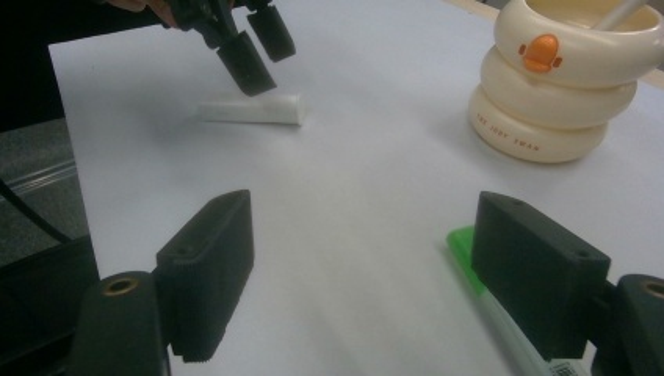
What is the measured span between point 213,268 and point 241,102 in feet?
0.787

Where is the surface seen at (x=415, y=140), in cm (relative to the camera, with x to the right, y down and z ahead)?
(7.1, -4.0, 28.5)

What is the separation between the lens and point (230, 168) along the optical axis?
10.35 inches

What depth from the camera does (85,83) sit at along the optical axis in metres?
0.344

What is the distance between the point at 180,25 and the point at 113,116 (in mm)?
160

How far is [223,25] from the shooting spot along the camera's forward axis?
0.210m

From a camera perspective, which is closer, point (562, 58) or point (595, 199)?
point (562, 58)

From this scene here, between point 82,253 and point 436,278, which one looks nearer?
point 436,278

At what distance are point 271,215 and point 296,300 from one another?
0.210 feet

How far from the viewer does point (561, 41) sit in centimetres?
20.0

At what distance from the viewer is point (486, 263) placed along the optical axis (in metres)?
0.101

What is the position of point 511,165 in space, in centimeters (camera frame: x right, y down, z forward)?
(14.0, -1.8, 26.5)

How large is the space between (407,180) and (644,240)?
0.503 ft

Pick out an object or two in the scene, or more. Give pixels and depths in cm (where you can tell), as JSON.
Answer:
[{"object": "white tube", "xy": [251, 110], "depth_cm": 28.9}, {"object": "green pen", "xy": [464, 249]}]

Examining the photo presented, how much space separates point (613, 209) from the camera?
235mm

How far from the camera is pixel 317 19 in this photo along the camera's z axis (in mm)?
448

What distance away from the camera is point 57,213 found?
105.3 cm
